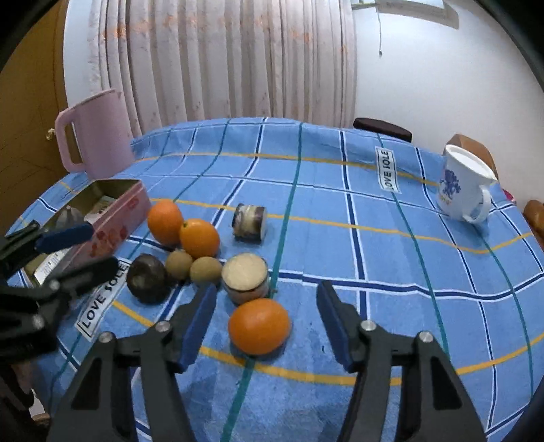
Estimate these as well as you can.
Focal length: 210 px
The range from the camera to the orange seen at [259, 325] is 11.3 centimetres.
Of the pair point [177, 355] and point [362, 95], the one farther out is point [362, 95].
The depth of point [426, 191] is 28.0 centimetres.
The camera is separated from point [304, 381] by 10.5 centimetres.
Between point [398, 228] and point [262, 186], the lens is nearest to point [398, 228].
